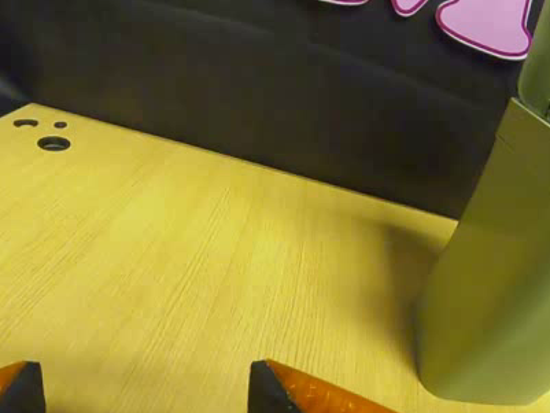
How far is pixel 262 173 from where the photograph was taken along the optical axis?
73.7cm

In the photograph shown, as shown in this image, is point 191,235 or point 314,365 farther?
point 191,235

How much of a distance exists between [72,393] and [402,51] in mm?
596

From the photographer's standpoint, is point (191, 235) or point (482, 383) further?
point (191, 235)

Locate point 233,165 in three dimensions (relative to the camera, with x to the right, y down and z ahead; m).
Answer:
(-0.068, -0.078, 0.735)

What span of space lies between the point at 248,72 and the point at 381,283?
37.8 centimetres

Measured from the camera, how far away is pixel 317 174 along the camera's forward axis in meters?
0.718

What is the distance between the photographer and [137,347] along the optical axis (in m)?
0.362

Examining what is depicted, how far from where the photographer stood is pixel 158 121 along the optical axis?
684mm

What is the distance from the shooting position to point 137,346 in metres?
0.363

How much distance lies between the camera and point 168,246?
0.500 m

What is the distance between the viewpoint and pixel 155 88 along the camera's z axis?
0.641 m

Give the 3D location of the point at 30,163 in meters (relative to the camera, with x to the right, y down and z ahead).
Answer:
(-0.351, -0.069, 0.563)

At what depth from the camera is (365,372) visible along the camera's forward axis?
1.361 ft

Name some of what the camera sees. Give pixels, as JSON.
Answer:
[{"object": "olive-green desktop garbage bin", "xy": [549, 275]}]

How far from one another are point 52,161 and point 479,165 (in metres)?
0.669

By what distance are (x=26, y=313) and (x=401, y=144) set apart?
56.9 cm
